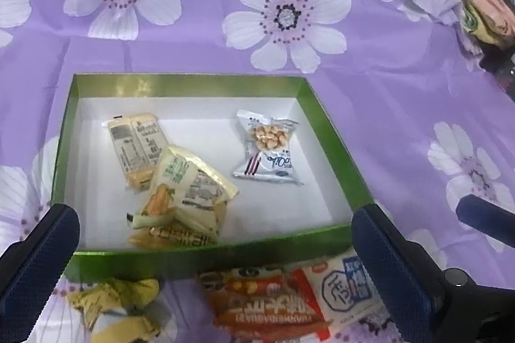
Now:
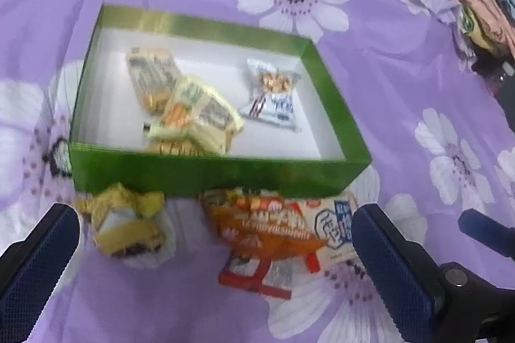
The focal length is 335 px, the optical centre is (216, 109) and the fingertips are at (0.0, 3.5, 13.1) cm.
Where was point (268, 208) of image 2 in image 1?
[267, 291]
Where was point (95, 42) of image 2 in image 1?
[71, 117]
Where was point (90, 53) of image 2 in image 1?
[64, 132]
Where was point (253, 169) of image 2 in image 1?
[249, 247]
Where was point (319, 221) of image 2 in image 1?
[327, 286]
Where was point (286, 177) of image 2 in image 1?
[287, 247]
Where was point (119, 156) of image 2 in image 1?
[105, 255]
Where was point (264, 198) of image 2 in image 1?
[261, 280]
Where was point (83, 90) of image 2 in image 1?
[62, 175]
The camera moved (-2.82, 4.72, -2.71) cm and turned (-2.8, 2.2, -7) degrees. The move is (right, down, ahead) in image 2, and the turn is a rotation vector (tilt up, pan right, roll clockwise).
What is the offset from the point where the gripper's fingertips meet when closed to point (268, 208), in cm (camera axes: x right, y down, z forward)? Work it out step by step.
Match in image 1: (267, 291)
Lens distortion: too large to triangulate
Estimated depth ≈ 25.0 cm
Right of the camera ≈ 4.1 cm
Down from the camera ≈ 7.7 cm
From the fingertips = (right, down, depth) - fingertips = (4.1, 7.7, 25.0) - (0.0, 3.5, 13.1) = (4.1, 4.2, 11.9) cm
Between the fingers? no
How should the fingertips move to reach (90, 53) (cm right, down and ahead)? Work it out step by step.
Match in image 1: (64, 132)
Lens distortion: too large to triangulate
Estimated depth ≈ 30.1 cm
Right of the camera ≈ -12.0 cm
Down from the camera ≈ -5.4 cm
From the fingertips = (right, down, depth) - fingertips = (-12.0, -5.4, 30.1) - (0.0, 3.5, 13.1) = (-12.0, -8.9, 17.0) cm
Between the fingers? no
